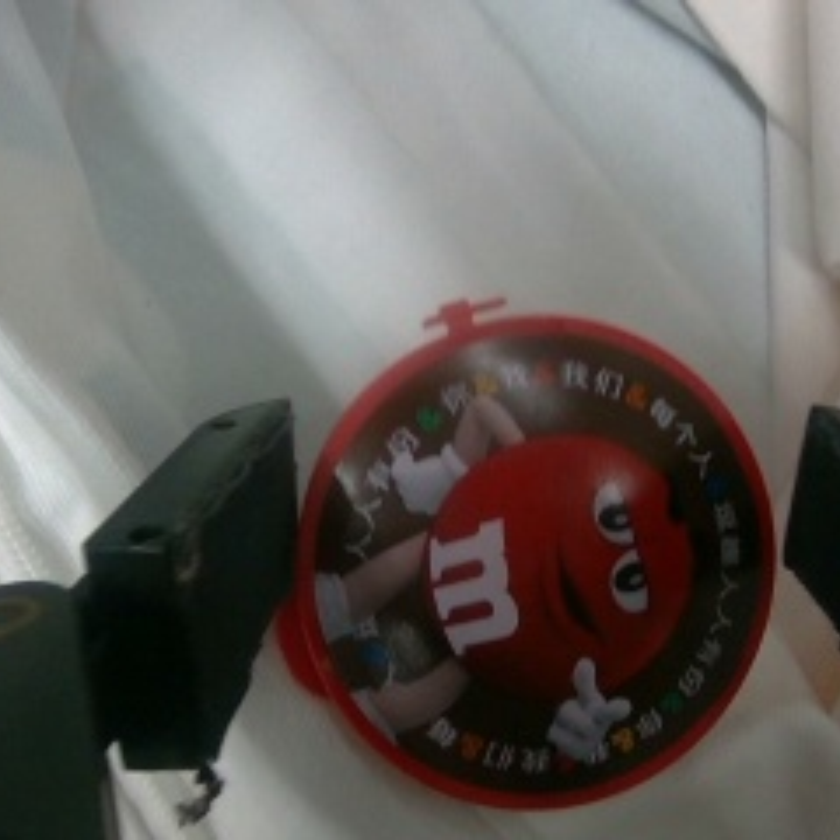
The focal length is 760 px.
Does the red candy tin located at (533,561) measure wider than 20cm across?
no
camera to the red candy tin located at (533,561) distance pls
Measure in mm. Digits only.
96
